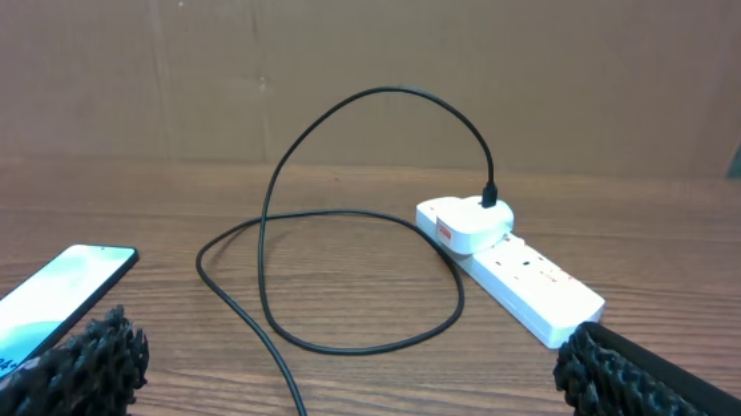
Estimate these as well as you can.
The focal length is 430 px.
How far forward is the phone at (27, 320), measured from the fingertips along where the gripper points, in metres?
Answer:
0.189 metres from the fingertips.
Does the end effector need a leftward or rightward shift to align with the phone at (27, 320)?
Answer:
Left, judging by the image.
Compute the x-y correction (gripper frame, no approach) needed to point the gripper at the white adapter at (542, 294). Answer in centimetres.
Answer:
It's 14.3 centimetres right and 15.2 centimetres down in the gripper's frame.
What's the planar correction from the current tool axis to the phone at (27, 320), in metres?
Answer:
The sideways and vertical offset from the gripper's axis to the phone at (27, 320) is 0.266 metres left and 0.168 metres down.
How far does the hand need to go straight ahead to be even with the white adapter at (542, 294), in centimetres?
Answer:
20.6 centimetres.
